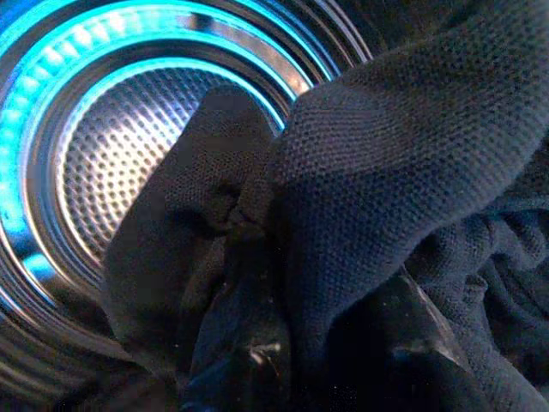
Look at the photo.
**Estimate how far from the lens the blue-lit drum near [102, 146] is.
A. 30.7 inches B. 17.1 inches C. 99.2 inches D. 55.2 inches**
B

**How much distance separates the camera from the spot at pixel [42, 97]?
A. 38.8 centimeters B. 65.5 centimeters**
A

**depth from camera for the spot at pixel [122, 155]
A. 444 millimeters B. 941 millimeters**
A

